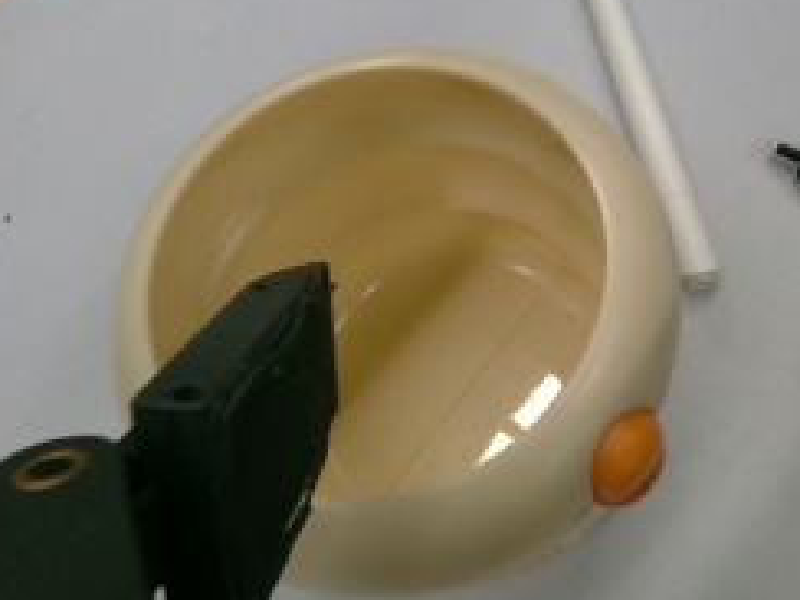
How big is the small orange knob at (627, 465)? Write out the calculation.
Actual span ≈ 1.5 cm
Endpoints: (627, 411), (627, 503)
Apparent span = 503 - 411 = 92 px
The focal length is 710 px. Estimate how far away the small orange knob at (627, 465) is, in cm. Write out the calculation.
Distance from the camera = focal length * actual span / apparent span = 710 * 1.5 / 92 = 11.6 cm
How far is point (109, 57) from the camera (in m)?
0.274
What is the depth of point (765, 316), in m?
0.211
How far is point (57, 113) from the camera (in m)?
0.265
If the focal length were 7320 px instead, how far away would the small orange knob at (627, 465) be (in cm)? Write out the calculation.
Distance from the camera = focal length * actual span / apparent span = 7320 * 1.5 / 92 = 119.3 cm
